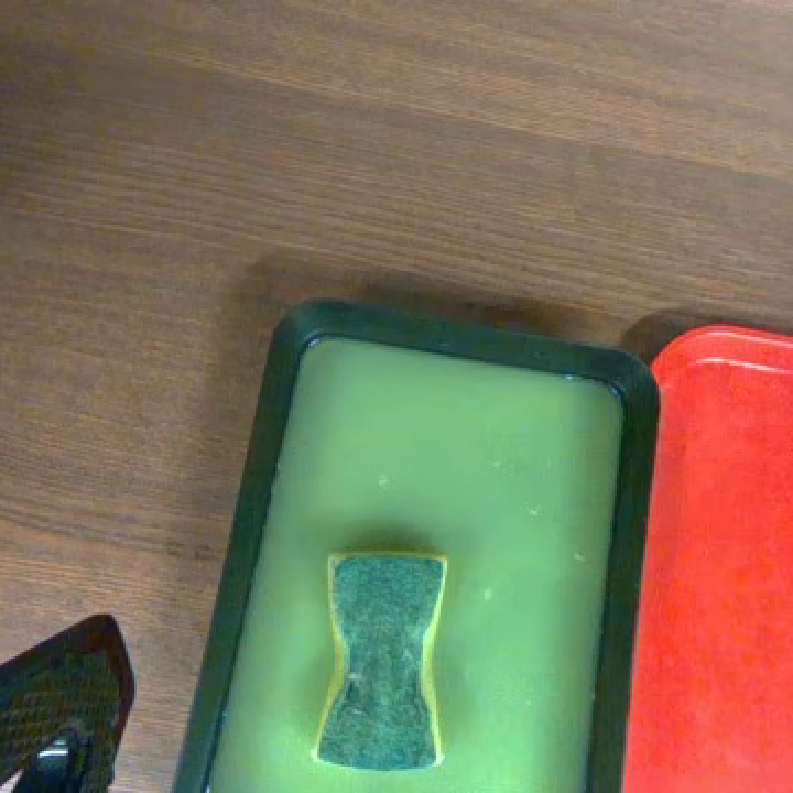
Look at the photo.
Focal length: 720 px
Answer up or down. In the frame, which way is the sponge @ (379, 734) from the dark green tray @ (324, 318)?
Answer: down
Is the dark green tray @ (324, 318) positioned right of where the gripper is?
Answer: no
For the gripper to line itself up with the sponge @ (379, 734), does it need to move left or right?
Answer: left
